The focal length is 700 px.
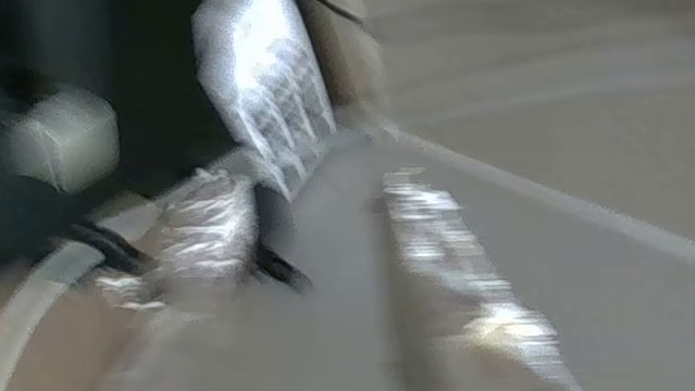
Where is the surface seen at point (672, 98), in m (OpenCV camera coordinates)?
(0.171, -0.051, 0.405)

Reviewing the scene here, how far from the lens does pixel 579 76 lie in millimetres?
428

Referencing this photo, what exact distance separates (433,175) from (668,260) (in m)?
0.184

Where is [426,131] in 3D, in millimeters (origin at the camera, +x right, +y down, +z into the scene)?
(58, -48, 562)

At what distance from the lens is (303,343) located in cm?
55.6

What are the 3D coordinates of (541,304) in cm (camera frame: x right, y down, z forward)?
(13.5, 7.9, 51.7)

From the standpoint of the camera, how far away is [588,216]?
541 millimetres

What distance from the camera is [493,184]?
1.896ft

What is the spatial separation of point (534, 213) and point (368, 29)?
0.194 metres

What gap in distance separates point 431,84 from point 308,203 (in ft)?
0.583

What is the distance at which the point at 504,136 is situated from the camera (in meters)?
0.516

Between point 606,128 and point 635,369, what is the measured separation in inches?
6.28

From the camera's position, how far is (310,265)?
0.595m

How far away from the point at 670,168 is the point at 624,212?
0.066 meters

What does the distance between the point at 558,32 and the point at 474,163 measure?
17.3cm

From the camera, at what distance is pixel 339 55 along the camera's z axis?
534mm

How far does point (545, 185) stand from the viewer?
1.762ft

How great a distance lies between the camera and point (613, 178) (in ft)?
1.610
